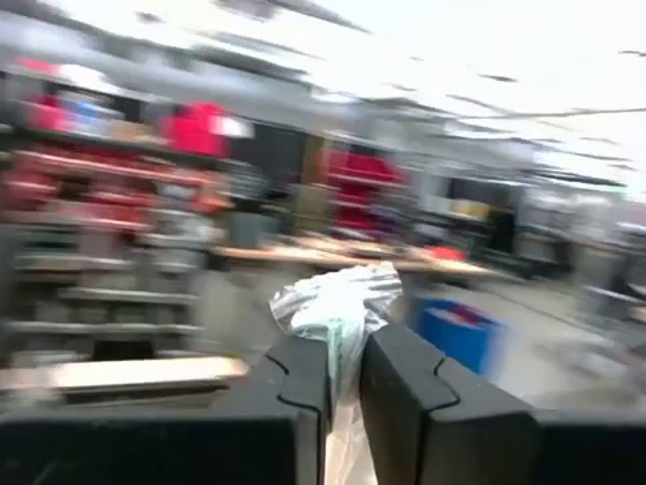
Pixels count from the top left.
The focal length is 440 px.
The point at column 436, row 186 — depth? 539.5 centimeters
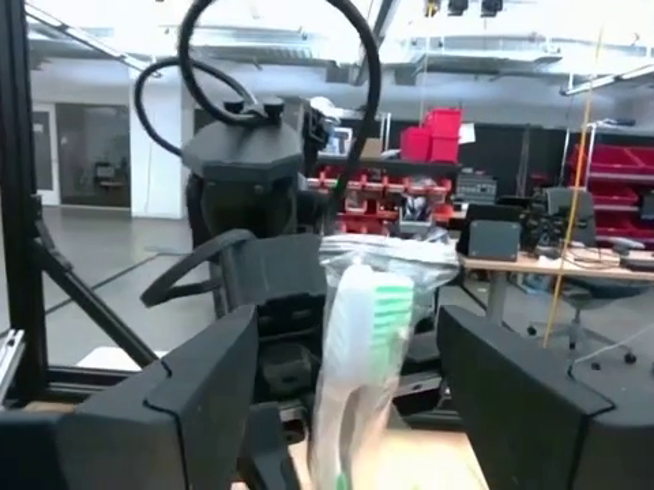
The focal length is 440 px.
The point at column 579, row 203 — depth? 304.8 centimeters
